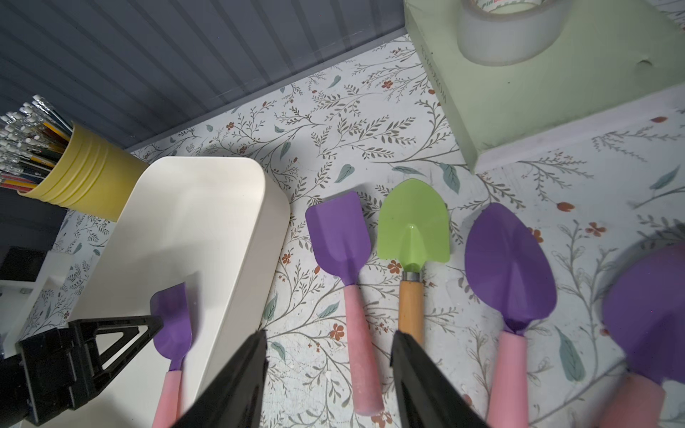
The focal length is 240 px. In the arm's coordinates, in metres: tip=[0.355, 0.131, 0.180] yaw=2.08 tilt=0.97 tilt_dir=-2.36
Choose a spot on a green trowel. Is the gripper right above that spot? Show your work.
Green trowel: at (412, 219)
Spot straight below the gripper: (394, 340)
Gap right in the image ≈ 0.032 m
Gap up in the image ≈ 0.109 m
Image right, in the arm's axes = (cos(yaw), sin(yaw)) = (cos(2.08), sin(2.08)) = (-0.487, 0.873)
Image up, in the arm's axes = (-sin(yaw), cos(yaw)) = (-0.873, -0.487)
Move = gap right · image right + gap up · image up = 0.032 · (-0.487, 0.873) + 0.109 · (-0.873, -0.487) = (-0.111, -0.025) m
Goal = tip + move = (0.355, 0.131) + (-0.111, -0.025) = (0.244, 0.106) m
Distance to move = √((-0.111)² + (-0.025)²) = 0.114 m
Lined up (within 0.02 m)? 0.114 ≥ 0.02, so no
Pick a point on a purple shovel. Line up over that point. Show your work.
Purple shovel: at (510, 278)
Spot straight below the gripper: (394, 340)
Gap right in the image ≈ 0.102 m
Gap up in the image ≈ 0.045 m
Image right, in the arm's axes = (cos(yaw), sin(yaw)) = (cos(2.08), sin(2.08)) = (-0.487, 0.873)
Image up, in the arm's axes = (-sin(yaw), cos(yaw)) = (-0.873, -0.487)
Move = gap right · image right + gap up · image up = 0.102 · (-0.487, 0.873) + 0.045 · (-0.873, -0.487) = (-0.089, 0.067) m
Goal = tip + move = (0.355, 0.131) + (-0.089, 0.067) = (0.266, 0.198) m
Distance to move = √((-0.089)² + 0.067²) = 0.111 m
Lined up already (within 0.02 m)? 0.111 ≥ 0.02, so no
